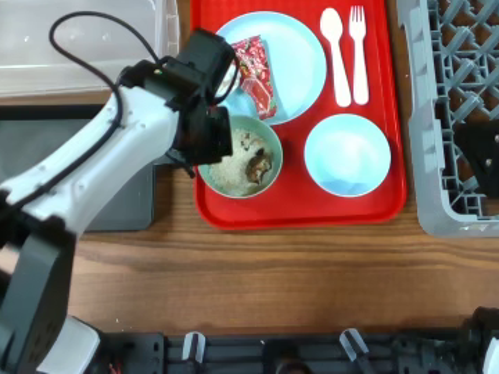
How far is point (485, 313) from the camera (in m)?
0.714
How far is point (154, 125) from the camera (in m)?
0.557
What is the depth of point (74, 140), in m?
0.514
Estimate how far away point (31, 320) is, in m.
0.431
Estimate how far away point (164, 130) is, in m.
0.574
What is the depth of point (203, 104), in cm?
62.7
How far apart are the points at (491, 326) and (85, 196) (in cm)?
47.2
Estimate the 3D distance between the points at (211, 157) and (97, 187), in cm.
28.8
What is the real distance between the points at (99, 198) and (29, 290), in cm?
9.5
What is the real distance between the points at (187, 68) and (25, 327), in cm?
32.0
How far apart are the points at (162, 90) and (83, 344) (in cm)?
27.9
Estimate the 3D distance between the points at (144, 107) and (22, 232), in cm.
15.8
